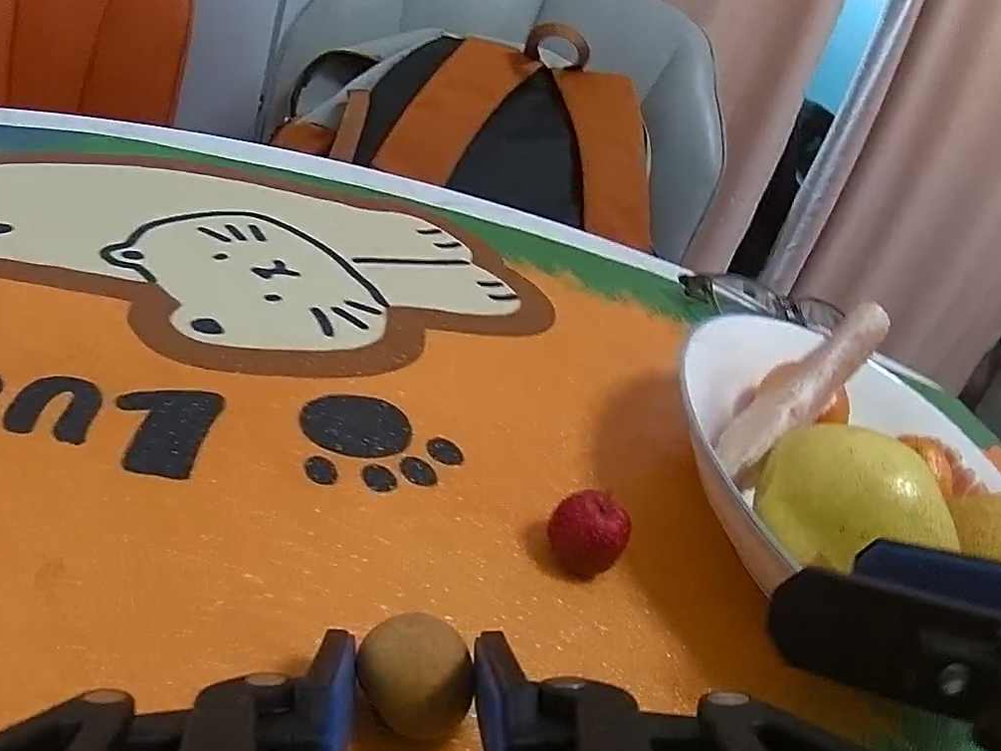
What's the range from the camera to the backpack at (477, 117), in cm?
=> The backpack at (477, 117) sits about 60.7 cm away.
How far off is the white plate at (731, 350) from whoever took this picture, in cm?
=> Close to 28.0 cm.
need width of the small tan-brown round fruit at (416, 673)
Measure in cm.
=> Looks like 2.2 cm.
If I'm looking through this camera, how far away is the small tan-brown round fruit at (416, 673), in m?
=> 0.140 m from the camera.
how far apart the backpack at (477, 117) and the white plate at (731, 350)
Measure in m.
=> roughly 0.430 m
